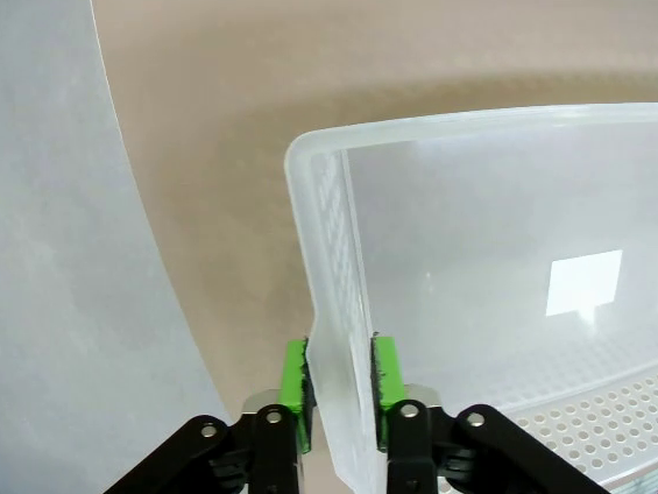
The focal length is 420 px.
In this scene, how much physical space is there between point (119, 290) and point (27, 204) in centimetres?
39.6

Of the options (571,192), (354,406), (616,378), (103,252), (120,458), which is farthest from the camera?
(120,458)

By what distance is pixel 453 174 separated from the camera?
18.7 cm

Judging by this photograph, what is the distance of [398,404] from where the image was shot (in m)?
0.110

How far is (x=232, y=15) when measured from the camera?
0.507ft

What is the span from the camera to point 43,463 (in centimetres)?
145.6

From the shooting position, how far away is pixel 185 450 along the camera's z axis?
3.62 inches

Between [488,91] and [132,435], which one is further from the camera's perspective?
[132,435]

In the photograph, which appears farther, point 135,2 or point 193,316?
point 193,316

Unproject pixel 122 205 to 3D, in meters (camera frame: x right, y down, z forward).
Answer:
(-0.569, -0.114, 1.071)

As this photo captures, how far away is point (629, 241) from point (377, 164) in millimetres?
162

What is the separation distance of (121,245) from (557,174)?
116.6 cm

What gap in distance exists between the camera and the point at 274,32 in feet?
0.522

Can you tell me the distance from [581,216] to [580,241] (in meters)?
0.015

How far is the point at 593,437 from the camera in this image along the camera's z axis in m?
0.205

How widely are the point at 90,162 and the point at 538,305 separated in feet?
3.743

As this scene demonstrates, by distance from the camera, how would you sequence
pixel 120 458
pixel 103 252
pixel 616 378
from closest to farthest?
pixel 616 378, pixel 103 252, pixel 120 458

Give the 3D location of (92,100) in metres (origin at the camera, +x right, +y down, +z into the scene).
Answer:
(-0.626, -0.388, 0.954)

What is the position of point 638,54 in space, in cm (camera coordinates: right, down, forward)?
(17.5, -10.8, 17.4)

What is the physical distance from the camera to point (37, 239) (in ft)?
3.542

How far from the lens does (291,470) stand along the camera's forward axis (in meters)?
0.086

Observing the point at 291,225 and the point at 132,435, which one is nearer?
the point at 291,225

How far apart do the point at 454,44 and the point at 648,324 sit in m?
0.231
